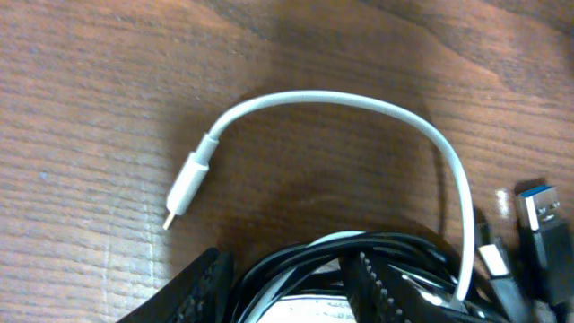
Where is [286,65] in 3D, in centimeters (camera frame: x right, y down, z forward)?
(-0.1, -3.0, 9.1)

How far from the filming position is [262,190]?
0.096 metres

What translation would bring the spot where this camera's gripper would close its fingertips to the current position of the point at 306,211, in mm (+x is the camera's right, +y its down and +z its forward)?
(7, -17, 3)

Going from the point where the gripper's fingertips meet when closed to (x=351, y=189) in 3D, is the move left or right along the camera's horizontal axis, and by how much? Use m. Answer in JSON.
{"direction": "right", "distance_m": 0.022}

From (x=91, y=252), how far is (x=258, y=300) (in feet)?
0.188

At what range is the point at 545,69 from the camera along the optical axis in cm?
9.9

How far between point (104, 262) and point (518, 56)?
0.155 m

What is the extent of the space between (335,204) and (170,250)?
2.26 inches

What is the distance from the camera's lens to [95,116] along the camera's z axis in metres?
0.089

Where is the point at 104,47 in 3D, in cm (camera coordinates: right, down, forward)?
(-5.5, -3.4, 8.6)

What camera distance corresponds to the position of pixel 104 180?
9.2 cm

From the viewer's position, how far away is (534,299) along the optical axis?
0.107m

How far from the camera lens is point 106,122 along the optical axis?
0.294 feet

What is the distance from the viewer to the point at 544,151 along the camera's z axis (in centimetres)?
10.3

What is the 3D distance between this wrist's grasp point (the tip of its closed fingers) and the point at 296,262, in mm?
3

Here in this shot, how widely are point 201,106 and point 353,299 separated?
7.8cm

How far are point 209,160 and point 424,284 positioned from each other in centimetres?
8.4

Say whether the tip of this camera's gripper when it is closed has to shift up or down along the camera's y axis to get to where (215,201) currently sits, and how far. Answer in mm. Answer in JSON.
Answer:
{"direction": "up", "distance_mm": 21}

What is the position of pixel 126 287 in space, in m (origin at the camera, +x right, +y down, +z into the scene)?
(-0.055, 0.042, 0.097)

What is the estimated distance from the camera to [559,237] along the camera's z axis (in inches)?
4.07

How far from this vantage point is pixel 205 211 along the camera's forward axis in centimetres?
9.6
